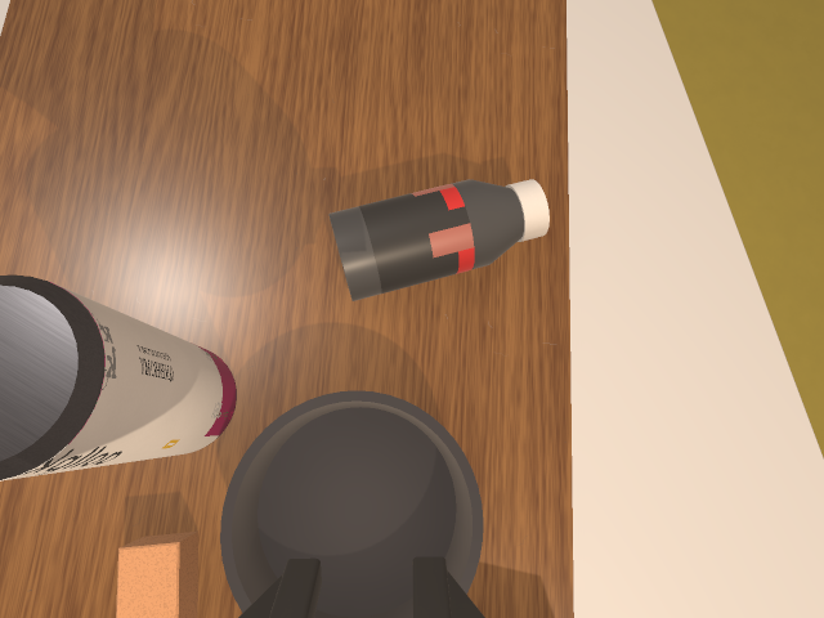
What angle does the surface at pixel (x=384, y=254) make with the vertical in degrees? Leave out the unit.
63
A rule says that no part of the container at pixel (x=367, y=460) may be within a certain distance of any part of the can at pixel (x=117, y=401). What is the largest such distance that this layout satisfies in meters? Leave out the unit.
0.022
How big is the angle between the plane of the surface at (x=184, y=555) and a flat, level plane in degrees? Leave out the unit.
89
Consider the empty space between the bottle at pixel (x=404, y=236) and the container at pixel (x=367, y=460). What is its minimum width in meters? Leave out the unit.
0.046
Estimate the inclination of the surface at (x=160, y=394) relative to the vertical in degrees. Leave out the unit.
0
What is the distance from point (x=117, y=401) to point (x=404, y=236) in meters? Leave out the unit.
0.136
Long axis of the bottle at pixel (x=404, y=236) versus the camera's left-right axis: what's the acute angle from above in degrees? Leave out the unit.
16
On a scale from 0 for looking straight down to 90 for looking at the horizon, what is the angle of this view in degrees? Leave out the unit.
13
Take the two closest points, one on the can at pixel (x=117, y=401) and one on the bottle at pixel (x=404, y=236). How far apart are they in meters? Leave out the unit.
0.069
